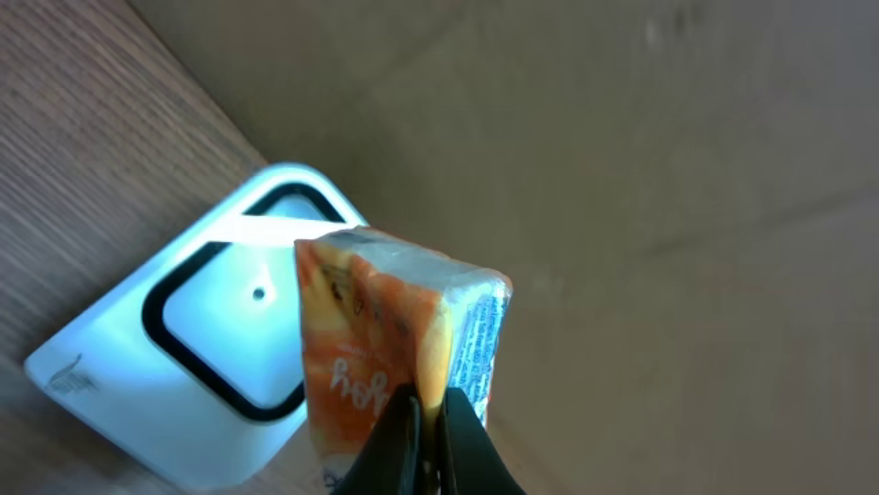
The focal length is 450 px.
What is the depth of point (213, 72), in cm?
25.8
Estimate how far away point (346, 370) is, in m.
0.104
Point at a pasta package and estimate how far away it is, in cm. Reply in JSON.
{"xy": [404, 308], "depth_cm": 9.0}
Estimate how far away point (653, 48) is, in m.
0.171
